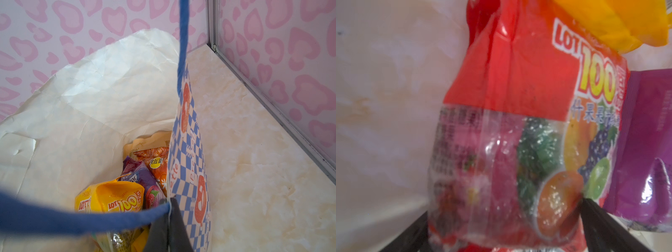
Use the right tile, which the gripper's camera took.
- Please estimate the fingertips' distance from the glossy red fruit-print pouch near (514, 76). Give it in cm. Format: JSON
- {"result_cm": 7.8}
